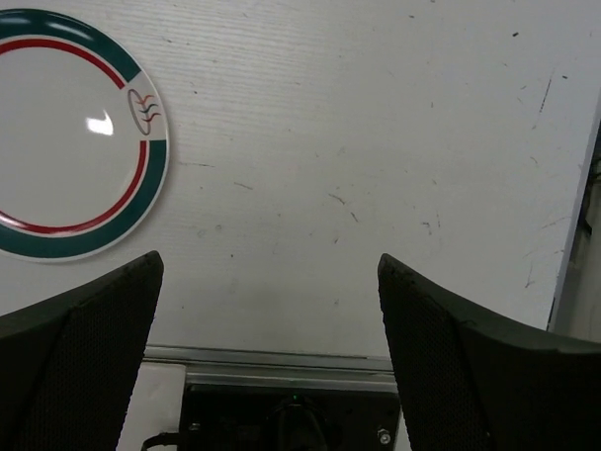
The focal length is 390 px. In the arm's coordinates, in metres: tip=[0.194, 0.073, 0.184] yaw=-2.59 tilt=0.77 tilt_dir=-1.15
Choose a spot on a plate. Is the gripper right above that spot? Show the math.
Plate: pixel (68, 124)
Going straight down, the gripper lands at: (252, 213)
Gap right in the picture: about -0.139 m
Gap up in the picture: about 0.069 m
Picture right, in the arm's axes = (cos(yaw), sin(yaw)) = (cos(-2.59), sin(-2.59)) = (-0.852, -0.524)
Picture up, in the arm's axes = (-sin(yaw), cos(yaw)) = (0.524, -0.852)
Move = gap right * picture right + gap up * picture up = -0.139 * (-0.852, -0.524) + 0.069 * (0.524, -0.852) = (0.155, 0.014) m
Goal = tip + move = (0.194, 0.073) + (0.155, 0.014) = (0.349, 0.087) m
Length of the move = sqrt(0.155^2 + 0.014^2) = 0.156 m
Lined up (within 0.02 m)? 0.156 >= 0.02, so no
